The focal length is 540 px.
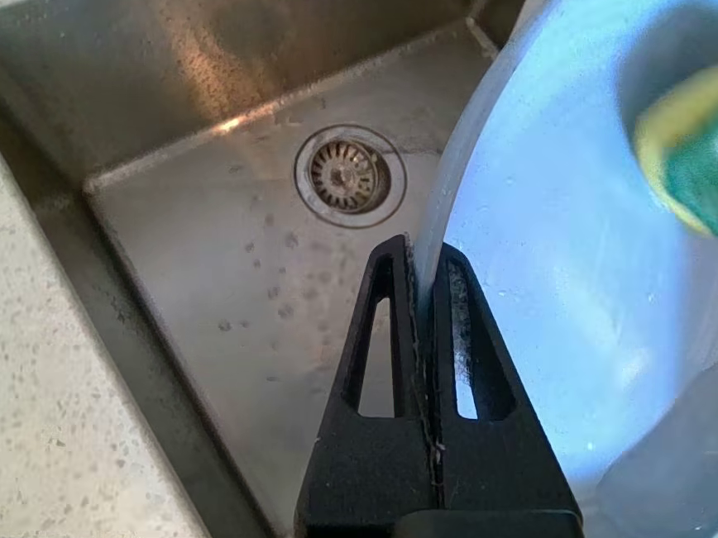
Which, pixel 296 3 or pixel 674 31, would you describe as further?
pixel 296 3

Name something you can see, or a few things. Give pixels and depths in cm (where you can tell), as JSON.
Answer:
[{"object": "round drain strainer", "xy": [348, 176], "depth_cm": 54.3}, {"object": "plate", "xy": [572, 306]}]

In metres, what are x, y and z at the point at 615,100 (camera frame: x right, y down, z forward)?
(0.085, -0.056, 0.178)

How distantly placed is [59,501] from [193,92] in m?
0.35

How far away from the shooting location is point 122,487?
23.6 centimetres

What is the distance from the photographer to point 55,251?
27.2cm

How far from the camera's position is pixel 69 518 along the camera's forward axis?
8.98 inches

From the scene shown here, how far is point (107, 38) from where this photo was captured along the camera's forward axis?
37.2 centimetres

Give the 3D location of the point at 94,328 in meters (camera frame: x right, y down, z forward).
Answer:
(-0.129, 0.029, 0.264)

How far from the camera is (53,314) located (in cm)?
25.2

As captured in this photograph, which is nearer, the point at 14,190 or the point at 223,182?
the point at 14,190

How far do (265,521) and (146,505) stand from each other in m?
0.23

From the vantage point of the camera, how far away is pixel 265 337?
481 millimetres

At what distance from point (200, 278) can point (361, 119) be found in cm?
23.3

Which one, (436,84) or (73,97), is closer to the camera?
(73,97)

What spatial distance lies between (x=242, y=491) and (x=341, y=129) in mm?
355

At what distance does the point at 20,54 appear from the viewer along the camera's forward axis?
0.34 m

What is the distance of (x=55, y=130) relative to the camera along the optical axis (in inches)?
16.30
